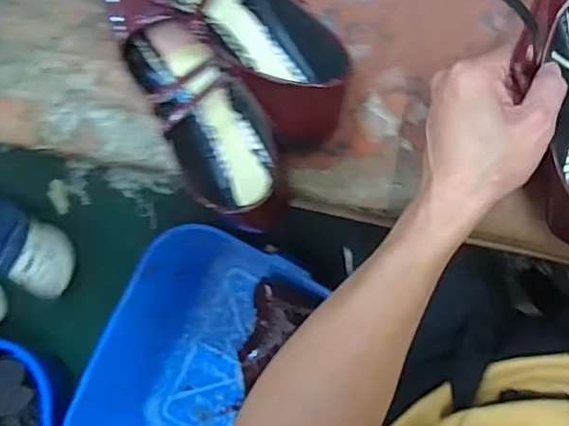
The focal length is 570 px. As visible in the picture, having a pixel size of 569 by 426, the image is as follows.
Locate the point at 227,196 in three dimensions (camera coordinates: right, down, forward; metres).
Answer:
(-0.041, -0.014, 0.458)

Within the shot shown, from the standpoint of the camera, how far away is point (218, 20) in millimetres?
425

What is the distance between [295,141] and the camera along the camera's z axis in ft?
1.346

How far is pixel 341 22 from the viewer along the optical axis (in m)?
0.430

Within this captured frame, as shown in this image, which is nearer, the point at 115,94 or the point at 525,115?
the point at 525,115

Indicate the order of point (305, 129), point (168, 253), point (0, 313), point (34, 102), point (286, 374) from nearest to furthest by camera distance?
1. point (286, 374)
2. point (305, 129)
3. point (34, 102)
4. point (168, 253)
5. point (0, 313)

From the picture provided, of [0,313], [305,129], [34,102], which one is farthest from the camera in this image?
[0,313]

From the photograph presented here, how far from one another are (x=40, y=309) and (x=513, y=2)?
1.378 meters

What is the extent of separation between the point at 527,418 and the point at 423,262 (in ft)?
0.514

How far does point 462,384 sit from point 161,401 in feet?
3.293

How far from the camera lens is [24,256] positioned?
1358 mm

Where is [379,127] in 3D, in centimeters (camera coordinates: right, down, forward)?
(7.5, -6.7, 43.0)

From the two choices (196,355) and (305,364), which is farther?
(196,355)

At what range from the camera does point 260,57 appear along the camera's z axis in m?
0.420

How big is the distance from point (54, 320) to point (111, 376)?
0.816ft

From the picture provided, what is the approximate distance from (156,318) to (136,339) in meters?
0.055

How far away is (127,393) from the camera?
1318mm

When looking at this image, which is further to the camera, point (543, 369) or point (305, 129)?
point (543, 369)

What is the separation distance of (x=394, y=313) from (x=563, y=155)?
0.170 m

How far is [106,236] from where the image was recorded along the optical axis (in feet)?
4.615

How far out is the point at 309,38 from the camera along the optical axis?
0.430 meters

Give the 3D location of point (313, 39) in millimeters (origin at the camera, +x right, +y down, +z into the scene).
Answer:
(23, -134, 430)

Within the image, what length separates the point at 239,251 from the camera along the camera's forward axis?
130.8 cm
